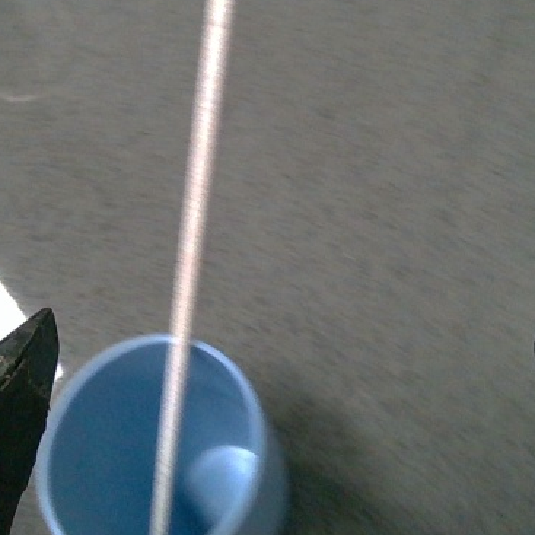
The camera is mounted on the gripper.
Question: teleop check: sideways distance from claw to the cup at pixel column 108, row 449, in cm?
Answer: Probably 5.9 cm left.

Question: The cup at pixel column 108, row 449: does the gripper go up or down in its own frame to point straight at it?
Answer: Move down.

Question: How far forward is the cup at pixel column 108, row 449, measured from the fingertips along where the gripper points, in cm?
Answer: 7.1 cm or so.

